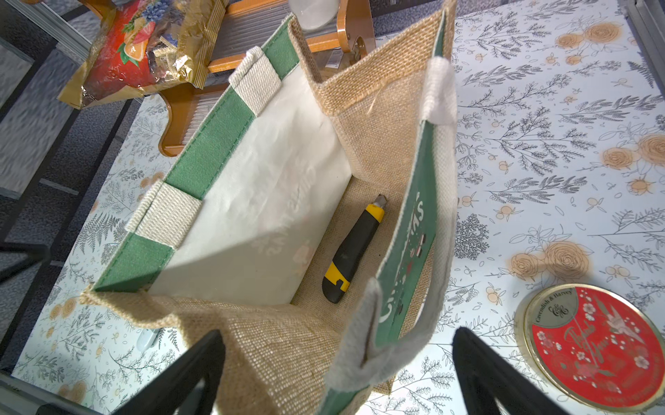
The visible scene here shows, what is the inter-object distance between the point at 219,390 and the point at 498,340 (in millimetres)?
294

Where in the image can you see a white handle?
(362,341)

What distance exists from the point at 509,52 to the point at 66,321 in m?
0.98

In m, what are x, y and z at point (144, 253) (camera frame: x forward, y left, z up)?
(0.166, 0.137, -0.030)

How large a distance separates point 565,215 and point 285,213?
0.34 meters

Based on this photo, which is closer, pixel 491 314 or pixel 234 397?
pixel 234 397

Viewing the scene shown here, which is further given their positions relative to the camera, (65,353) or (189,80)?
(65,353)

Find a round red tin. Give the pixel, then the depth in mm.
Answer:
(593,344), 214 mm

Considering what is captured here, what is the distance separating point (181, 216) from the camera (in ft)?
0.59

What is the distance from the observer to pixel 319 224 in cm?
34.3

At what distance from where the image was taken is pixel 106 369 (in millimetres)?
410

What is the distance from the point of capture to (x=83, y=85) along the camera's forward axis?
37.7 cm

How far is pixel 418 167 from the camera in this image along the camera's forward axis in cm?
11.7

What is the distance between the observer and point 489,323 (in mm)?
272

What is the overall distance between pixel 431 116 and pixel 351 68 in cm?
7.2

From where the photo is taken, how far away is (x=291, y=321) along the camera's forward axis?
0.20 m

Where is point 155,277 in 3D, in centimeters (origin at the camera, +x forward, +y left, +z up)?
(17.4, 13.5, -4.8)

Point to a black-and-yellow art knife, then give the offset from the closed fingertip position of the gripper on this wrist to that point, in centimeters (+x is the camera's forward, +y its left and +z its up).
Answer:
[354, 248], offset (24.8, -2.7, -0.3)

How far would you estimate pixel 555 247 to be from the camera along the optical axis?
0.915 feet
